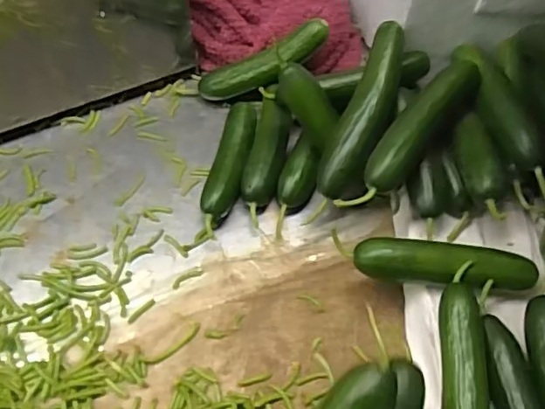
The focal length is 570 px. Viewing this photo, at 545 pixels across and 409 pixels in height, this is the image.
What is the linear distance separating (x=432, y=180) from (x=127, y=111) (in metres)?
0.299

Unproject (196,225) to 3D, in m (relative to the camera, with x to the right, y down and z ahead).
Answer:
(-0.066, 0.018, 0.497)

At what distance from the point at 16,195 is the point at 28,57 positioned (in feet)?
0.575

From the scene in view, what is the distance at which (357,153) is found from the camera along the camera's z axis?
0.450 m

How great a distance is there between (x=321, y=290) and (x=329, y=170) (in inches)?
3.92

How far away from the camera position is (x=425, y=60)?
499mm

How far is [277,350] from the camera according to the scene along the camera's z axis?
0.442m

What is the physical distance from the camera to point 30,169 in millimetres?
522

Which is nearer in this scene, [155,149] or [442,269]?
[442,269]

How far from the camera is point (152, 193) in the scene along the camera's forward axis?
51.1cm

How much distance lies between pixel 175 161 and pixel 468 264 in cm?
27.3

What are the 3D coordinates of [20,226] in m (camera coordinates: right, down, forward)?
(-0.217, 0.019, 0.490)

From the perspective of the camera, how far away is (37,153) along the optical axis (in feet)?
1.749

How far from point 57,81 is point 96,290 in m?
0.245

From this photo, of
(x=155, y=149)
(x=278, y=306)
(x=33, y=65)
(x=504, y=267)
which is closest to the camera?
(x=504, y=267)

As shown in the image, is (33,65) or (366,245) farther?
(33,65)

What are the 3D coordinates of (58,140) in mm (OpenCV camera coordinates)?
(-203, -61, 542)

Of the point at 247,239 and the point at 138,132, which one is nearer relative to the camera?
the point at 247,239

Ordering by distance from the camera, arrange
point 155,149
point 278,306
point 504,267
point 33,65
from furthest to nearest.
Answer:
point 33,65 > point 155,149 > point 278,306 > point 504,267

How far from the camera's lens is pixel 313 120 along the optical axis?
470 millimetres

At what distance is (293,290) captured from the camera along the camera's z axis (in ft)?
1.535

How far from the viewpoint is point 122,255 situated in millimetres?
479

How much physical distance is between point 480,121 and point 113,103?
34.2cm
